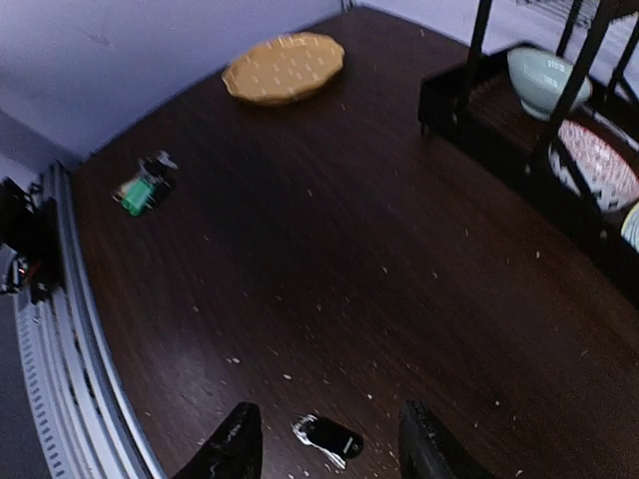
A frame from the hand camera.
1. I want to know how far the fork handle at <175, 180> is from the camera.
I can't answer that: there isn't a fork handle in the photo.
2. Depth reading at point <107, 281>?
35.2 centimeters
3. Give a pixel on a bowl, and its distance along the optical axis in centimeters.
<543, 80>, 32.8 centimeters
